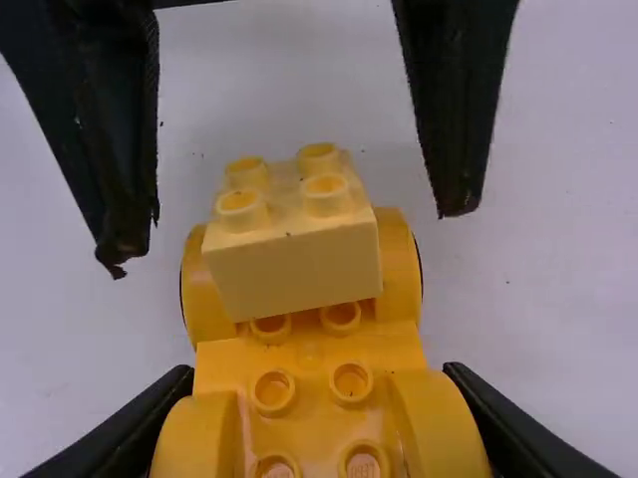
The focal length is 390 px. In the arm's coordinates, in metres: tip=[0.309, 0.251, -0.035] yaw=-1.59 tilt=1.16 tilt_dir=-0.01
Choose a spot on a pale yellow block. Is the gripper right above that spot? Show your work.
Pale yellow block: at (300, 274)
Going straight down, the gripper lands at: (323, 386)
Gap right in the picture ≈ -0.004 m
Gap up in the picture ≈ 0.012 m
Picture right, in the arm's axes = (cos(yaw), sin(yaw)) = (cos(-1.59), sin(-1.59)) = (-0.019, -1.000)
Picture up, in the arm's axes = (-sin(yaw), cos(yaw)) = (1.000, -0.019)
Move = gap right · picture right + gap up · picture up = -0.004 · (-0.019, -1.000) + 0.012 · (1.000, -0.019) = (0.012, 0.004) m
Target = tip + move = (0.309, 0.251) + (0.012, 0.004) = (0.321, 0.255) m
Distance to move = √(0.012² + 0.004²) = 0.013 m
Lined up (within 0.02 m)? 0.013 < 0.02, so yes
